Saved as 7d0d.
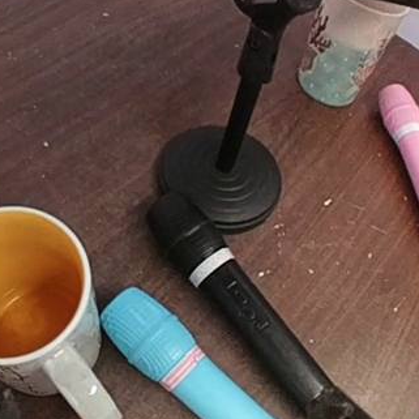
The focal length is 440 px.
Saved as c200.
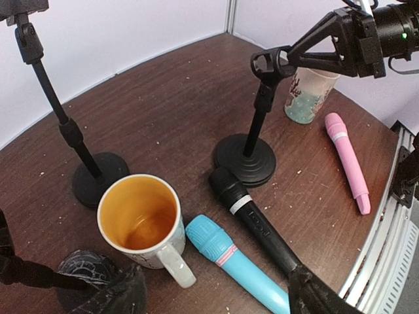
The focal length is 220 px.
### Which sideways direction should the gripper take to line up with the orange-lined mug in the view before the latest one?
left

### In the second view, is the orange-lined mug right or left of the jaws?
left

